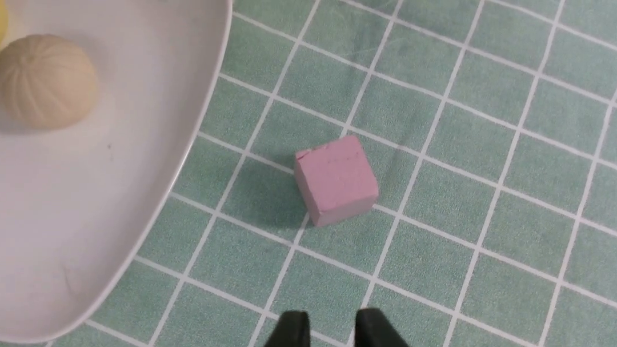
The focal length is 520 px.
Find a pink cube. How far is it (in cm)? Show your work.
Location: (335, 176)
Opposite edges: (301, 192), (371, 169)
Size in pixels = √((371 - 301)² + (192 - 169)²) = 74 px
True size ≈ 4.0 cm
Distance = focal length × true size / size in pixels = 520 × 4.0 / 74 = 28.1 cm
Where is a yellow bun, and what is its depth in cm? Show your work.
Location: (43, 73)
Opposite edges: (44, 35), (44, 128)
Size in pixels = 128 - 35 = 93 px
True size ≈ 4.9 cm
Distance = focal length × true size / size in pixels = 520 × 4.9 / 93 = 27.4 cm
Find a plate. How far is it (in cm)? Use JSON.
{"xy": [50, 198], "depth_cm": 29.1}
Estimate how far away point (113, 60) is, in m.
0.31
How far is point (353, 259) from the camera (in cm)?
29.9
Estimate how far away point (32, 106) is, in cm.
27.3
